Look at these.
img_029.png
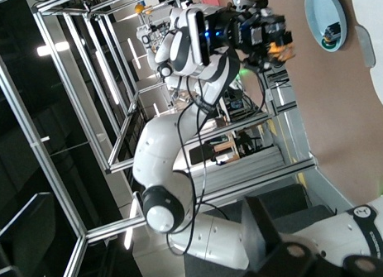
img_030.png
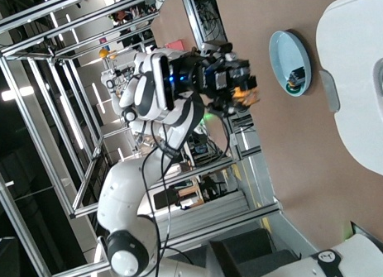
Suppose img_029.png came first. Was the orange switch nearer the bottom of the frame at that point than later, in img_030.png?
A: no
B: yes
A
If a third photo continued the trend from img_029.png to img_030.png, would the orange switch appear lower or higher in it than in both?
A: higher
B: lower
B
